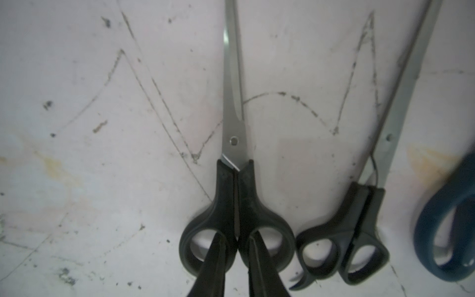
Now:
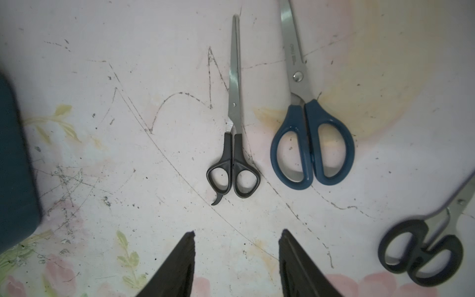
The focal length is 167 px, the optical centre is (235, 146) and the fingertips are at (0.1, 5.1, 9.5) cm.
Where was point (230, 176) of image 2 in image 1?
[344, 253]
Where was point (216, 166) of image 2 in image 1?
[324, 237]
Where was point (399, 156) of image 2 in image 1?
out of view
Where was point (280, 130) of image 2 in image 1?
[449, 191]
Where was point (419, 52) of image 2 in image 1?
out of view
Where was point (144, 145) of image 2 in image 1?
[174, 184]
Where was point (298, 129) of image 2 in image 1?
out of view
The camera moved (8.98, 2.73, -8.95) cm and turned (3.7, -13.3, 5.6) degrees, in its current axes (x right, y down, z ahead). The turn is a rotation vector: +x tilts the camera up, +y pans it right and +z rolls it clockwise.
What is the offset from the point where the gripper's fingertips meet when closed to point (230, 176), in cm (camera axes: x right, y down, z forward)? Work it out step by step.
Match in image 1: (344, 253)
Lens distortion: small
Corrected for the turn = (344, 253) rotated by (-3.7, 13.3, -5.6) degrees = (434, 280)
Shift in x = 434 - 230 = 204 px
Pixels from centre = 434 - 235 = 199 px
Depth = (focal length × move right - pixels from centre × move ahead) / shift = (167 × 8.98 - 199 × (-8.95)) / 204 = (1499.66 - (-1781.05)) / 204 = 3280.71 / 204 = 16.1 cm
Right of the camera = (x - centre x) × depth / focal length = (230 - 235) × 16.1 / 167 = -0.5 cm
Down from the camera = (y - centre y) × depth / focal length = (176 - 146) × 16.1 / 167 = 2.9 cm
Offset = (right, down, depth) - fingertips = (-0.5, 2.9, 16.1) - (0.1, 5.1, 9.5) = (-0.6, -2.2, 6.6) cm
If I closed now, would that point be between the fingertips? no
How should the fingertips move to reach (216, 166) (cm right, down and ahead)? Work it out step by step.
Match in image 1: (324, 237)
Lens distortion: small
Corrected for the turn = (324, 237) rotated by (-3.7, 13.3, -5.6) degrees = (399, 257)
Shift in x = 399 - 216 = 183 px
Pixels from centre = 399 - 235 = 164 px
Depth = (focal length × move right - pixels from centre × move ahead) / shift = (167 × 8.98 - 164 × (-8.95)) / 183 = (1499.66 - (-1467.8)) / 183 = 2967.46 / 183 = 16.2 cm
Right of the camera = (x - centre x) × depth / focal length = (216 - 235) × 16.2 / 167 = -1.8 cm
Down from the camera = (y - centre y) × depth / focal length = (166 - 146) × 16.2 / 167 = 1.9 cm
Offset = (right, down, depth) - fingertips = (-1.8, 1.9, 16.2) - (0.1, 5.1, 9.5) = (-1.9, -3.2, 6.7) cm
If I closed now, would that point be between the fingertips? no
